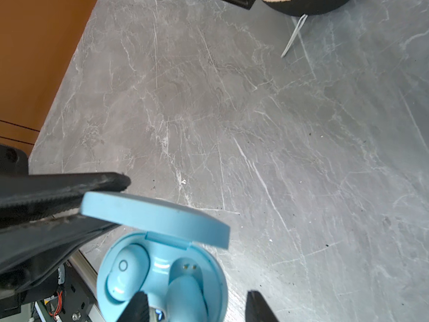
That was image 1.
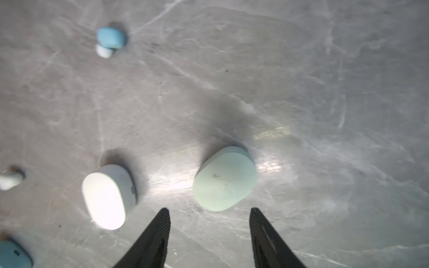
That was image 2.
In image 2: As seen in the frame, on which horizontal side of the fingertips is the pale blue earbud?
Left
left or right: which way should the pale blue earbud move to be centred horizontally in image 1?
Right
